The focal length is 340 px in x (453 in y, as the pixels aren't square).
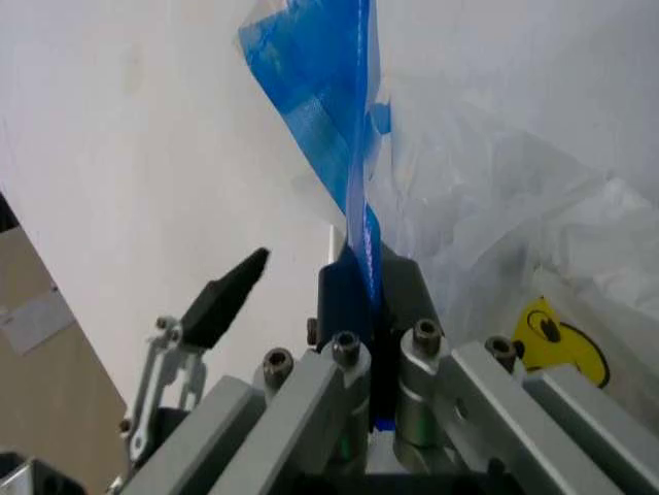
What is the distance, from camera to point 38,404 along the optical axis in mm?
1708

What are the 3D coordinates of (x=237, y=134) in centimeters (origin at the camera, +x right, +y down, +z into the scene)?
(-10.7, -10.8, 40.8)

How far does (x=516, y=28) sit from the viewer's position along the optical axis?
0.243m

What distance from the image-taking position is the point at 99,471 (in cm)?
174.2

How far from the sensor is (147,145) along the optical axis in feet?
1.637

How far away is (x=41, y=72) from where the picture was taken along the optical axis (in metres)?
0.583

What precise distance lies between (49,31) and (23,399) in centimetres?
177.8

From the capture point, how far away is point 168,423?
18.4cm

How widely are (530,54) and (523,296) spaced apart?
0.135 m

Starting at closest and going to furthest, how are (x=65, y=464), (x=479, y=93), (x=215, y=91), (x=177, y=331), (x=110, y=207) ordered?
(x=177, y=331), (x=479, y=93), (x=215, y=91), (x=110, y=207), (x=65, y=464)

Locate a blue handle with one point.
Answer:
(350, 187)

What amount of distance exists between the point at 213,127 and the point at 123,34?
17.9 cm

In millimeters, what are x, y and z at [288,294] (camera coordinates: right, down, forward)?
(-47, 41, 437)

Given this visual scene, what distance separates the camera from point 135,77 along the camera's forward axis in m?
0.470

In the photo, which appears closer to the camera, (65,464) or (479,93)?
(479,93)

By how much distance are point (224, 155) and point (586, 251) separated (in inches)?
14.90

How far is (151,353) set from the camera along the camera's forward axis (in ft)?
0.631

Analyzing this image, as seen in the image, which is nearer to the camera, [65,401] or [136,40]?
[136,40]
